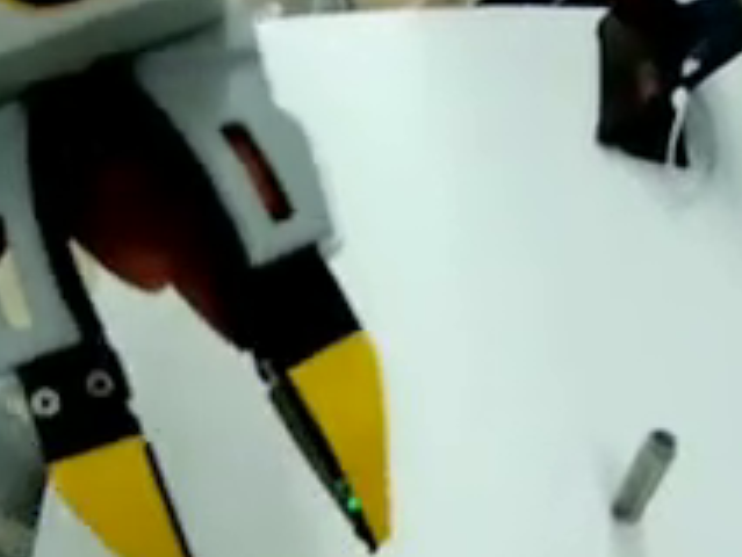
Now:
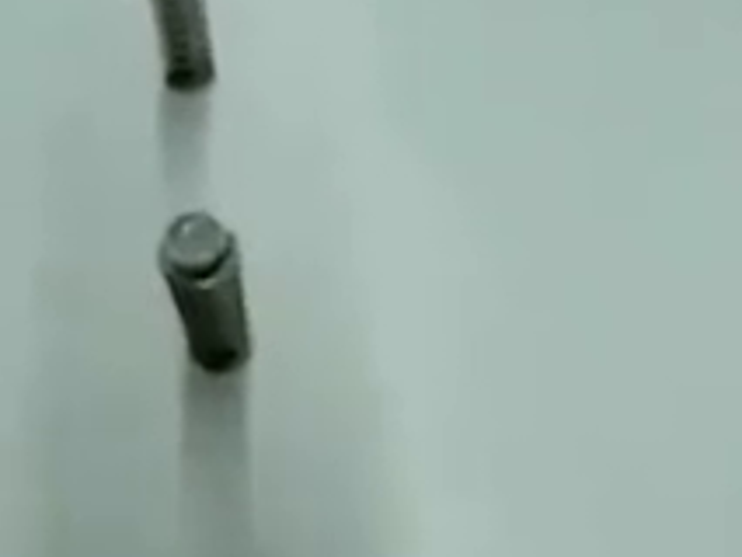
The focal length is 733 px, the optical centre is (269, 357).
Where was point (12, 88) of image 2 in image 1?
[493, 504]
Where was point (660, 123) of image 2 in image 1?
out of view
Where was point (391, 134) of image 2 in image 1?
out of view
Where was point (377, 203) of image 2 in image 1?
out of view
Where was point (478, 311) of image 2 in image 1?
out of view
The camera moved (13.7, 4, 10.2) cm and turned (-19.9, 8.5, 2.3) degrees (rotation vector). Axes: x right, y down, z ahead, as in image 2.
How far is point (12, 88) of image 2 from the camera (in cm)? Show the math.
In image 1: (493, 504)
Lens distortion: too large to triangulate
Depth ~ 22.1 cm
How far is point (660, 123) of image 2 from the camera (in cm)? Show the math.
In image 1: out of view, so can't triangulate
Depth ~ 21.4 cm
